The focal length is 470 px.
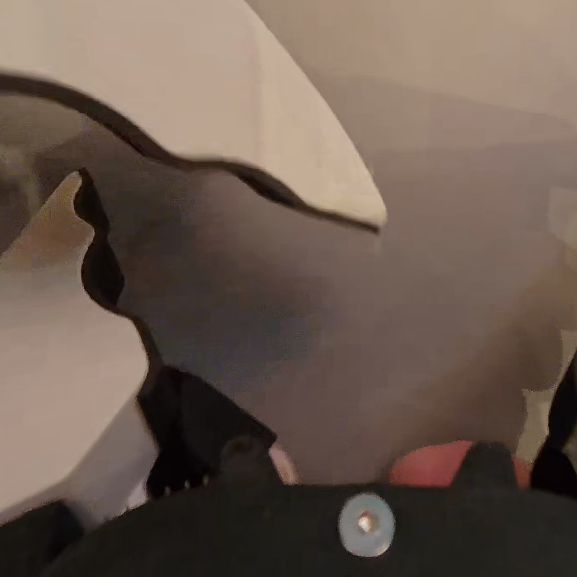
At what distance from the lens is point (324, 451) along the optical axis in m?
0.14

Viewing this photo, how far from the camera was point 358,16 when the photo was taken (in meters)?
0.13

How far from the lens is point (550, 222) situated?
0.12 m

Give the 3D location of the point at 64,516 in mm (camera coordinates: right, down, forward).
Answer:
(-25, 25, 66)

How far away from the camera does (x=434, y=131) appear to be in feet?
0.42

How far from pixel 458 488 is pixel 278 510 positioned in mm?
20

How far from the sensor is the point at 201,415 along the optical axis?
0.472ft

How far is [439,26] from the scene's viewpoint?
125 mm

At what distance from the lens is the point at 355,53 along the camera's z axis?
0.13 meters

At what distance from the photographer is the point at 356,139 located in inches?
5.24

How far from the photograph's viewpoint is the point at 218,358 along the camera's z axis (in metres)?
0.14

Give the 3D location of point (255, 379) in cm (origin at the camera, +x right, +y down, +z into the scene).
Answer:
(-0.7, 2.3, 14.4)

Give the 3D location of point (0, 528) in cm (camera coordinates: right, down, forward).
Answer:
(-3.1, 2.5, 6.5)
